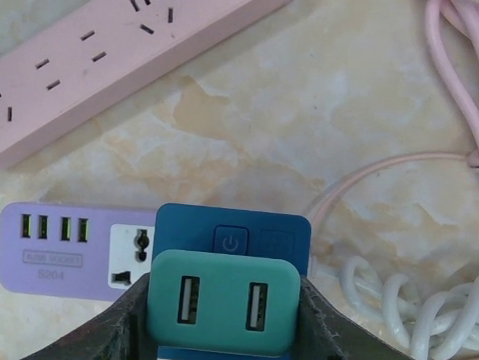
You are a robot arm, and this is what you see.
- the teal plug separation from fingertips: 0.034 m
